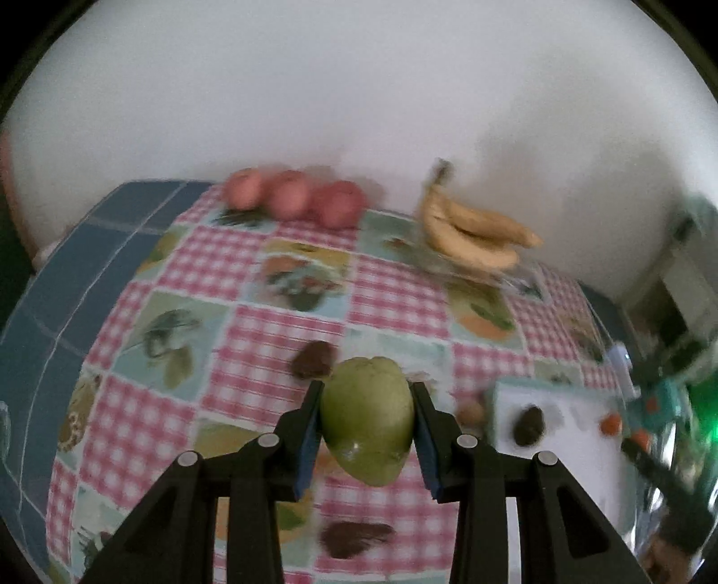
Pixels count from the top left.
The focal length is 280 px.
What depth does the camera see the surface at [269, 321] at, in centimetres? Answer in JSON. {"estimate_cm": 28.4}
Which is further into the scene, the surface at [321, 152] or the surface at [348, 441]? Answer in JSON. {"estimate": "surface at [321, 152]"}
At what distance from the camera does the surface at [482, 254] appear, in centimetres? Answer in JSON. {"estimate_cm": 33.7}
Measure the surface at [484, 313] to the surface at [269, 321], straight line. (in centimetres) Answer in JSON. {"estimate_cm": 27.9}
